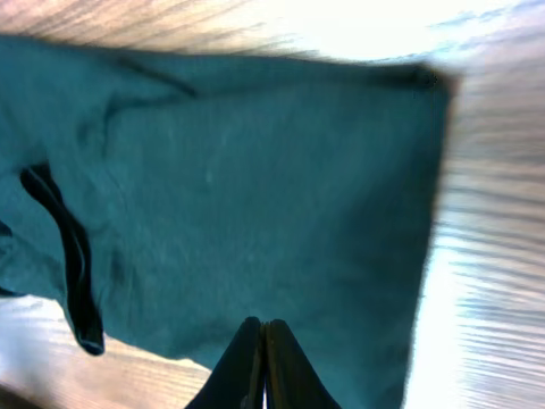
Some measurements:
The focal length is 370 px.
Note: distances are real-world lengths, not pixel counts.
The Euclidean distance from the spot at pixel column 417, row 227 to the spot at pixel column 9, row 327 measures 0.497 m.
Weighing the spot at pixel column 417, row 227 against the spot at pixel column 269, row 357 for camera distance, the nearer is the spot at pixel column 269, row 357.
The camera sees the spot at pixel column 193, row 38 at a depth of 0.188 m.
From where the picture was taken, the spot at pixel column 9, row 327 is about 0.444 m away.
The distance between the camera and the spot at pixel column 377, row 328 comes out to 0.198 m.
